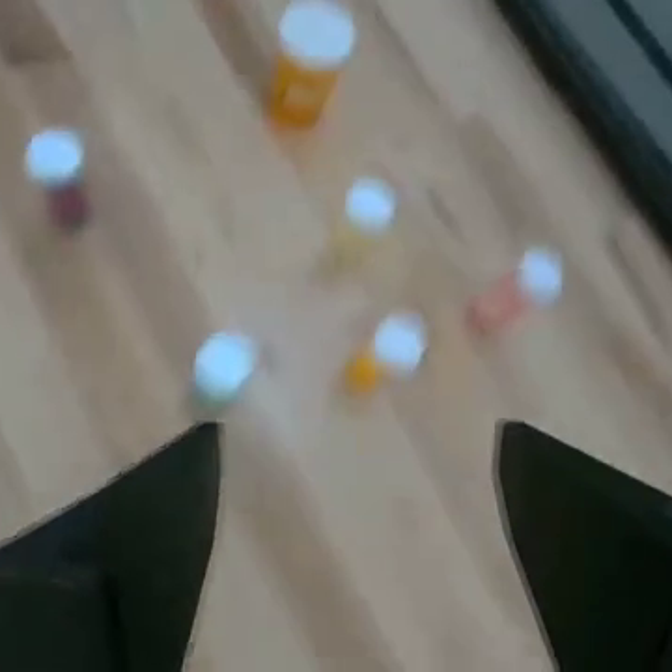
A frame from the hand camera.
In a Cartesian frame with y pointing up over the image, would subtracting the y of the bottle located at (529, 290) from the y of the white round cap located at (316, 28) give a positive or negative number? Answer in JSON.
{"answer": "positive"}
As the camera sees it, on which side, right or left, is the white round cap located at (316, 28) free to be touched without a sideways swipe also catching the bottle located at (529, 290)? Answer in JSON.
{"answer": "left"}
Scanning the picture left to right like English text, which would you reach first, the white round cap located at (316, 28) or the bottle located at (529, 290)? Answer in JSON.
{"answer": "the white round cap"}
